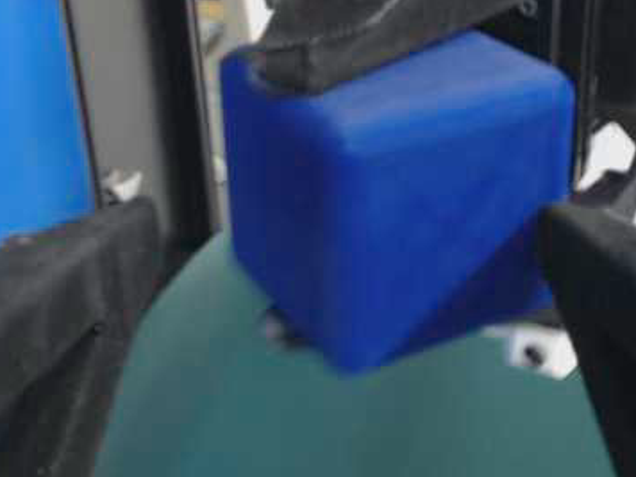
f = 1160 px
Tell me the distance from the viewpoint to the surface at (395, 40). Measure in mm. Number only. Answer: 167
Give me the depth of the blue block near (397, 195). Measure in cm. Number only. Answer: 16.5
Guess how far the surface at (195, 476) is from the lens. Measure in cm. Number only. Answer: 69.6
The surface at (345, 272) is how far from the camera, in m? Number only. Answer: 0.158
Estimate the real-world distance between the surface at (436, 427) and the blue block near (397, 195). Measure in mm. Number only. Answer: 585
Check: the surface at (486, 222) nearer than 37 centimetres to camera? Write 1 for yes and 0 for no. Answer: 1
